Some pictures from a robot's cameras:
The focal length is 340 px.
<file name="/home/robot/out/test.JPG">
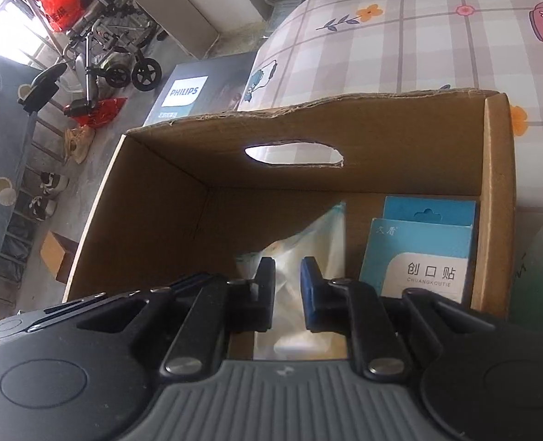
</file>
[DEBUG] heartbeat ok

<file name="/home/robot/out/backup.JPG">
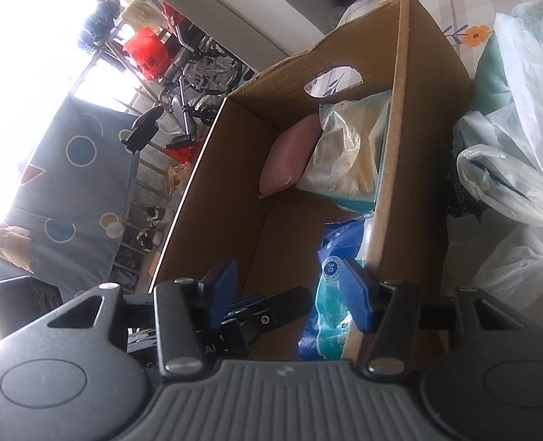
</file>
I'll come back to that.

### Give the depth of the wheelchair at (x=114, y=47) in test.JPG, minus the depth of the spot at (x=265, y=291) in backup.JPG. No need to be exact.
0.99 m.

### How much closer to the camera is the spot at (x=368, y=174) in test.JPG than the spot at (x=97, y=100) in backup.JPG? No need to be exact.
1.96 m.

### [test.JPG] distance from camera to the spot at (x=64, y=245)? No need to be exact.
About 1.25 m.

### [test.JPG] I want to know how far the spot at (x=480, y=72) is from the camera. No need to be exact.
About 0.26 m.

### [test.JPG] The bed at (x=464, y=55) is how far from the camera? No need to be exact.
About 0.27 m.

